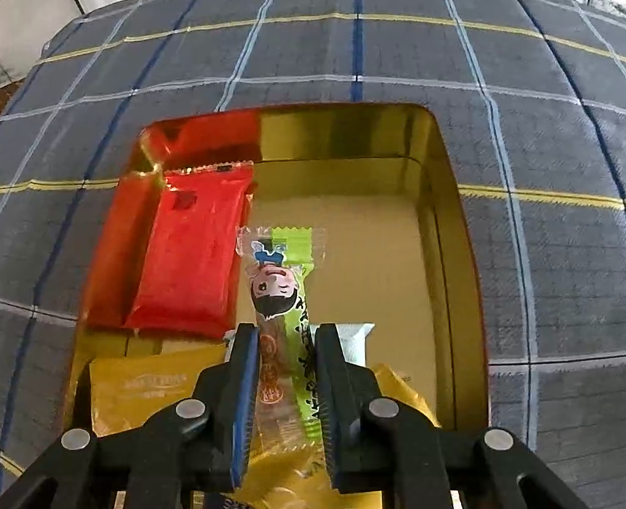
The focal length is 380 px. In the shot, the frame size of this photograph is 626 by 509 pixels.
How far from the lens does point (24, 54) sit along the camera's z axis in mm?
888

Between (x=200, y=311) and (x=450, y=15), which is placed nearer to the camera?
(x=200, y=311)

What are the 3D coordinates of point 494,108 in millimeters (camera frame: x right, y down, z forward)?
(143, -111, 257)

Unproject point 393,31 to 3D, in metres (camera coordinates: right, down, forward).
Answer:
(0.080, -0.210, 0.312)

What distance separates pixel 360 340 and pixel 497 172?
16.1 cm

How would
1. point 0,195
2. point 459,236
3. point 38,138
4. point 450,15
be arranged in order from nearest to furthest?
point 459,236 < point 0,195 < point 38,138 < point 450,15

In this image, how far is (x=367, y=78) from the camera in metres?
0.281

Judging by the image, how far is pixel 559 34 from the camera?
0.309m

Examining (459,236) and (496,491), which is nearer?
(496,491)

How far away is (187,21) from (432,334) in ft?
1.345

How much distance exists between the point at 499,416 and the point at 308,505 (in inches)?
4.69

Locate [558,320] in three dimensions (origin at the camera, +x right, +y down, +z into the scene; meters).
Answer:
(0.140, 0.039, 0.182)

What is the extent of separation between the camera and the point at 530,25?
0.315 m

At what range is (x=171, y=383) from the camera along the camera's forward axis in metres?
0.142

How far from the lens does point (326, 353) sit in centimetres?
9.8

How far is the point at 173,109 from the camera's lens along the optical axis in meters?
0.286

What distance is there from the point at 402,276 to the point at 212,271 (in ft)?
0.340

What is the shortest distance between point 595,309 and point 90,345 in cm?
27.8

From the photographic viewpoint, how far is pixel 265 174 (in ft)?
0.792

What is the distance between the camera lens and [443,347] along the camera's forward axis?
0.601 feet

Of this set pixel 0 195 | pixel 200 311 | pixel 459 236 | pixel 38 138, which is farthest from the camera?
pixel 38 138

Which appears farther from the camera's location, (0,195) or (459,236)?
(0,195)

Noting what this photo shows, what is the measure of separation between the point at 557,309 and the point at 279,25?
1.139 ft
